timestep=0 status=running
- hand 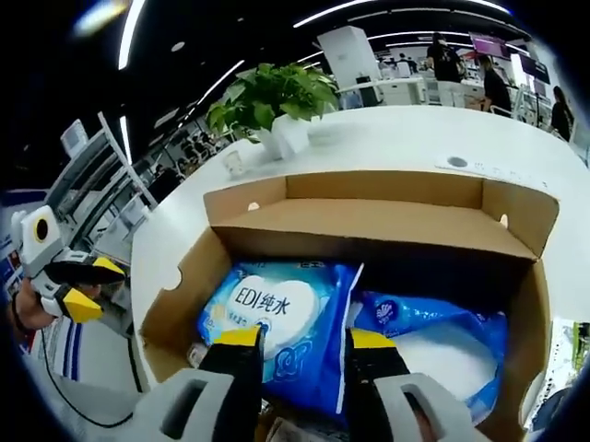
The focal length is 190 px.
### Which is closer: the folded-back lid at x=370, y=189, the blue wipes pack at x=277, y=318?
The blue wipes pack.

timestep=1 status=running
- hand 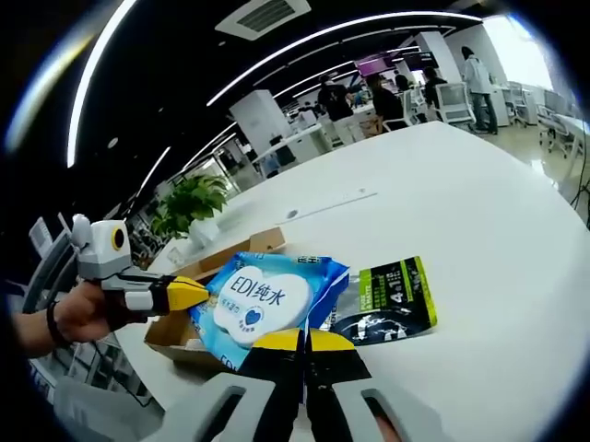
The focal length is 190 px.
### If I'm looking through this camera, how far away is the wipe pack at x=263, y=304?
142mm.

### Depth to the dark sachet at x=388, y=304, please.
220mm.

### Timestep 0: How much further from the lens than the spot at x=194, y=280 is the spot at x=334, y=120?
586mm.

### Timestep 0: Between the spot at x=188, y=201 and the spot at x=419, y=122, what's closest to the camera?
The spot at x=419, y=122.

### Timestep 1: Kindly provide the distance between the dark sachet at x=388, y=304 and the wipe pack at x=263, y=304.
162mm.

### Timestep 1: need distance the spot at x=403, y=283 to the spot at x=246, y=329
203mm.

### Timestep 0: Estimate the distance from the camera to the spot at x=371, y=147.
425mm.

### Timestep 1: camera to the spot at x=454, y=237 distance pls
232mm.

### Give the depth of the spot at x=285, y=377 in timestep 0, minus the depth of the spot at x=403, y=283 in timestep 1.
-119mm.

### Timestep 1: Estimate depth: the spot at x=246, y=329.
130mm.

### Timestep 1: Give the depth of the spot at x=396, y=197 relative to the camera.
383mm.

